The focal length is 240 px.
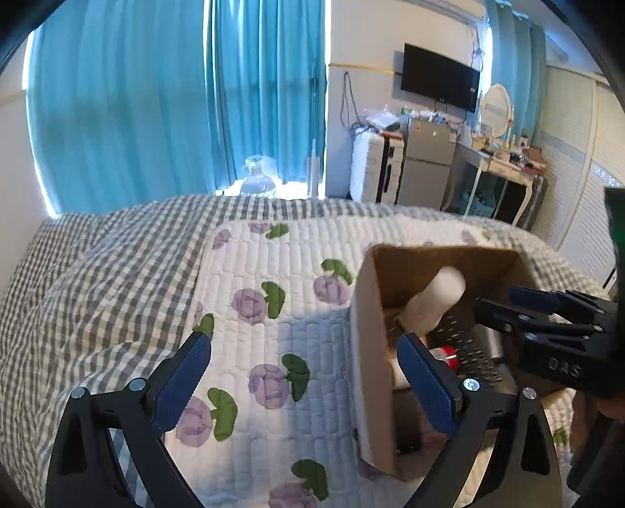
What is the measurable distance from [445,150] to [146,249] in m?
1.83

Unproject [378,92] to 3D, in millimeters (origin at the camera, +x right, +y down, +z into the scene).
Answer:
(579, -1348, 1416)

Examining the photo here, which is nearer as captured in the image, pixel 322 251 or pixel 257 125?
pixel 322 251

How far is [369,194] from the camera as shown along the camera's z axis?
1.60 metres

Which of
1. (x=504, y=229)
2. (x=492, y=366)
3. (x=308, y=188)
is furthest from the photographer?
(x=308, y=188)

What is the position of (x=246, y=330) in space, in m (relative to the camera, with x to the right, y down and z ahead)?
(-0.060, 0.067, 0.245)

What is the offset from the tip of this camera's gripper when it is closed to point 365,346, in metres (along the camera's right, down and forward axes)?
(0.050, 0.027, 0.049)

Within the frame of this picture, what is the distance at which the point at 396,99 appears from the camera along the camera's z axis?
143.0cm

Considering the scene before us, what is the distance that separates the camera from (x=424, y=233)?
373 millimetres

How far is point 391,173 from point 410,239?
1.35 meters

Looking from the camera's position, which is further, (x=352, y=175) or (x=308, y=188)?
(x=308, y=188)

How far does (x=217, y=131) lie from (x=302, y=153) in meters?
0.74

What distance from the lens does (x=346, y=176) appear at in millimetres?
1918

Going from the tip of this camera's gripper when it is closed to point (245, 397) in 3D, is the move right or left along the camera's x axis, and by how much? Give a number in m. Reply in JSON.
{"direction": "left", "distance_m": 0.053}

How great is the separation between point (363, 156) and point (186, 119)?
1218 millimetres

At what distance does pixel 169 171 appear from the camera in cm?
113.6

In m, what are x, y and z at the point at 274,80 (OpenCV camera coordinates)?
(-0.225, -1.478, 1.469)

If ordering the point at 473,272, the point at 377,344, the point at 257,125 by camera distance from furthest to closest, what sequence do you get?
the point at 257,125 → the point at 473,272 → the point at 377,344

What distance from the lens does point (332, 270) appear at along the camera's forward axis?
319 millimetres

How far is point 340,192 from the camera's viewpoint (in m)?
2.02

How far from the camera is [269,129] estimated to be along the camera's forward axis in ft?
5.71

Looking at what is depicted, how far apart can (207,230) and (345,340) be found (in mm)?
252

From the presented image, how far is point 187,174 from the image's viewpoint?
135.4 centimetres

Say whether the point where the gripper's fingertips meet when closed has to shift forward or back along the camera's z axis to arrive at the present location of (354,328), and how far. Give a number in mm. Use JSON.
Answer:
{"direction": "forward", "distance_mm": 92}

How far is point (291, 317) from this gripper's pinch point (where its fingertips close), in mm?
140

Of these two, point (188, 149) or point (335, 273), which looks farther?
point (188, 149)

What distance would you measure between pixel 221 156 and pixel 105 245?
1.80 m
